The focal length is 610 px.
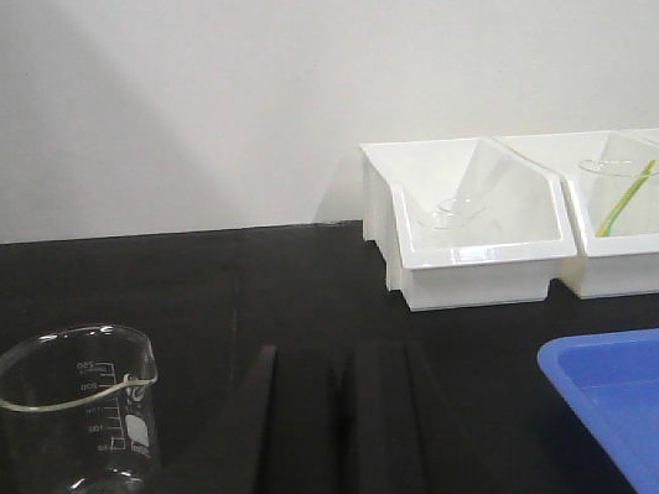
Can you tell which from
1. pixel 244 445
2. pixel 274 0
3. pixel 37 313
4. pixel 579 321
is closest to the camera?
pixel 244 445

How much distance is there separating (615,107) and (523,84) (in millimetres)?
130

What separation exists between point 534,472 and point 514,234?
280mm

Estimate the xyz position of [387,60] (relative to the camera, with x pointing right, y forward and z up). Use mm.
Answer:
(69, 730, 225)

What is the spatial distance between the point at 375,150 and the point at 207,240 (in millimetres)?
229

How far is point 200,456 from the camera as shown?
0.080 meters

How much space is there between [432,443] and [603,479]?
333mm

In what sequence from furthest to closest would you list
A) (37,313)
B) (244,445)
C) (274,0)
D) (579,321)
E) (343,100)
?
(343,100) → (274,0) → (37,313) → (579,321) → (244,445)

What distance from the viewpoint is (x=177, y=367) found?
1.605 feet

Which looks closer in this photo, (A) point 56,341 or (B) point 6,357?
(B) point 6,357

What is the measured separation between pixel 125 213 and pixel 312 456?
28.59 inches

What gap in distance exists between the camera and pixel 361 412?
3.52 inches

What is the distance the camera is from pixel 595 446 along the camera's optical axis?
1.272 feet

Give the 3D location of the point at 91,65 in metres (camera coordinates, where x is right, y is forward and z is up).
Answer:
(-0.269, 0.696, 0.206)

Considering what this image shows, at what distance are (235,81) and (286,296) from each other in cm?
28.3

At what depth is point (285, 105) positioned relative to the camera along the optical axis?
0.737 meters

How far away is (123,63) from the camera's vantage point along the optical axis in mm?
699

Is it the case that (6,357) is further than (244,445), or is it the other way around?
(6,357)

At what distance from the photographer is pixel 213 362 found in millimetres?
493

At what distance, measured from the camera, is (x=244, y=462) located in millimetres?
78

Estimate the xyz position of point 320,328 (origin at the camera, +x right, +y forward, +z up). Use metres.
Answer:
(-0.008, 0.536, -0.072)

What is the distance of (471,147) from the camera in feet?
2.360

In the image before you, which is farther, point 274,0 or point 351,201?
point 351,201
